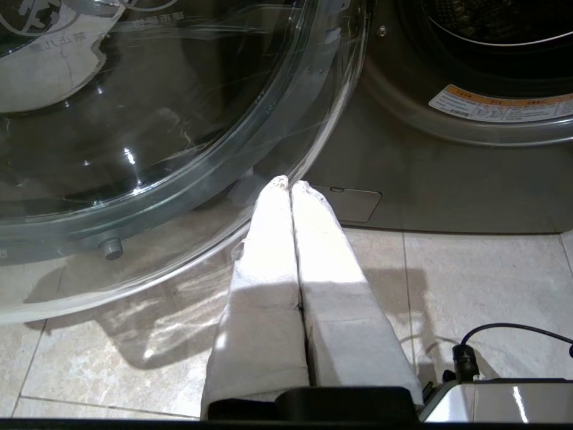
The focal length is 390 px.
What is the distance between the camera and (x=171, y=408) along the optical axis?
62.1 centimetres

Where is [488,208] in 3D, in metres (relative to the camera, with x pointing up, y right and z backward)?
(0.012, 0.369, -0.745)

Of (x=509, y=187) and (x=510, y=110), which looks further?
(x=509, y=187)

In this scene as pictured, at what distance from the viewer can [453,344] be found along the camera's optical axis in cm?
72.3

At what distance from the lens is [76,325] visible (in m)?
0.677

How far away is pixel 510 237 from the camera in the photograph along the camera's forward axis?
849mm

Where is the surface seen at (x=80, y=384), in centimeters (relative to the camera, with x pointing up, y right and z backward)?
(-29.1, -35.4, -62.6)

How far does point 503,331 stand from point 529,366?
0.067 metres

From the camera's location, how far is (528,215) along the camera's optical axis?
2.551 feet

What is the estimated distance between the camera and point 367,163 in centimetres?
63.4

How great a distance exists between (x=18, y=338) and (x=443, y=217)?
0.824 metres

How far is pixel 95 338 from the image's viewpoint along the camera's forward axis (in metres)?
0.667

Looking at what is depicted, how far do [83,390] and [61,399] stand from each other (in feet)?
0.125

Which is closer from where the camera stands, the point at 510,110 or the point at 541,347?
the point at 510,110

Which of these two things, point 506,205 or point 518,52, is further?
point 506,205

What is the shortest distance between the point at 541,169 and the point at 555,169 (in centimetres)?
2.5

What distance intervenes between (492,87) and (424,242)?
1.202ft

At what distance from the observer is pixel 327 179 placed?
0.675m

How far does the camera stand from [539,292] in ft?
2.596

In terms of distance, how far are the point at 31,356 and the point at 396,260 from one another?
708 mm

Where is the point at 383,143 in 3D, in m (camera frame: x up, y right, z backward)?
(0.107, 0.142, -0.591)
